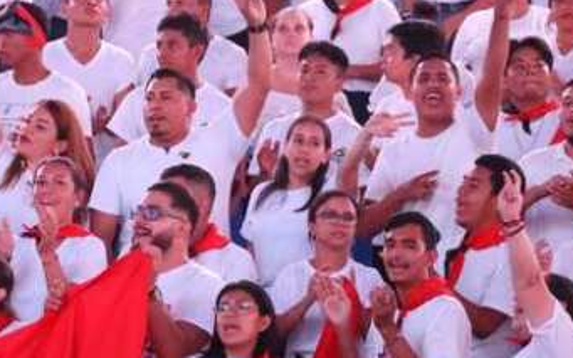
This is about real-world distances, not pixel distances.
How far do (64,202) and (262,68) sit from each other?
99 centimetres

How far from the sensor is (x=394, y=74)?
15.7 metres

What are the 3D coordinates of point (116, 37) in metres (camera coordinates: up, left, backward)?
(0.48, 0.58, -17.05)

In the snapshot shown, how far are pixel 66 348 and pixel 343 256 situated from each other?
91 centimetres

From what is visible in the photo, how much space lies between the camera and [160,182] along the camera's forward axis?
46.5ft

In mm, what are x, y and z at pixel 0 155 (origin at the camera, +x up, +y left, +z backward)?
(71, 859, -15055)

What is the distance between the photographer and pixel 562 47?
1622 cm

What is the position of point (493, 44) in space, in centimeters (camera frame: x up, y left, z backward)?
(40, -61, -1493)

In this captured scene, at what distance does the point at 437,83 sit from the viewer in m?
14.8

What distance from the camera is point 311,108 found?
15.4 m

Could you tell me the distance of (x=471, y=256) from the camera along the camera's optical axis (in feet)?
46.0

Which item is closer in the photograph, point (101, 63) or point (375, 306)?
point (375, 306)

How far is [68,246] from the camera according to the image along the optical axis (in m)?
14.2

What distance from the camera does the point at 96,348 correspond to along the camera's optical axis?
13524mm

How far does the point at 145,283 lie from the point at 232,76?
3.23 meters

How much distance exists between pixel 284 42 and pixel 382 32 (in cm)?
73

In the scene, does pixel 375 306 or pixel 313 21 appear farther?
pixel 313 21

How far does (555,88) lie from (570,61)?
43 cm

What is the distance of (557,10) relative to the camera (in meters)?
16.2

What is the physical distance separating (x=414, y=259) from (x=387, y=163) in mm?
1381
